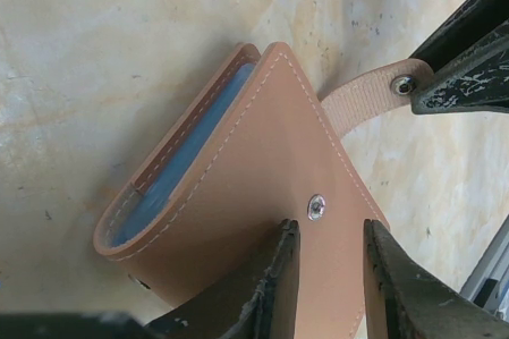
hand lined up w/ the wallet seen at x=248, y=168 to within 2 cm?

no

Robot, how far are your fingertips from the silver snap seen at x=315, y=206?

roughly 1.5 cm

